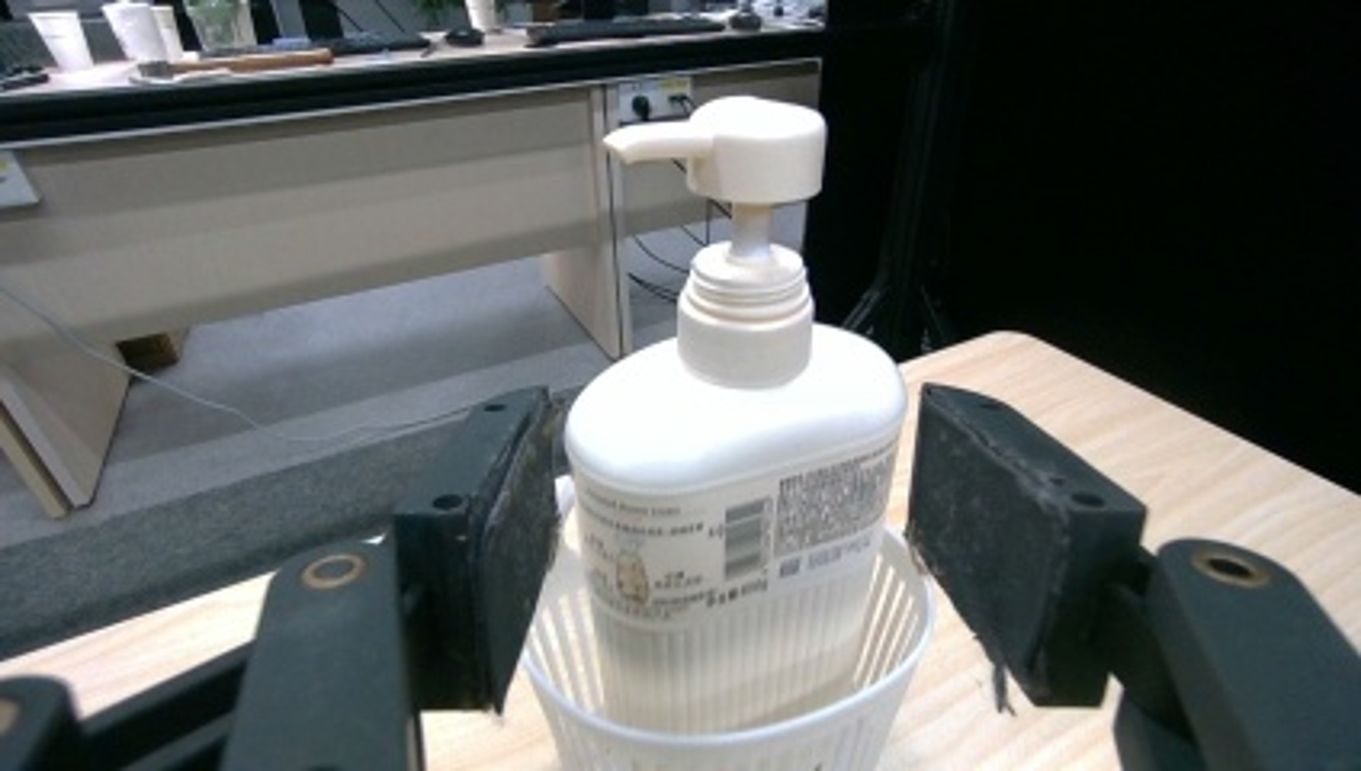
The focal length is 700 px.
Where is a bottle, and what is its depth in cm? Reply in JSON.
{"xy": [733, 428], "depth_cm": 17.3}
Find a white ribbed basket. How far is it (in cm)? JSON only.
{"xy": [832, 737], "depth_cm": 21.0}
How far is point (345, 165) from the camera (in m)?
1.334
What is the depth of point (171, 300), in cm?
131.3
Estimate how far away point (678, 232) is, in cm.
216.3
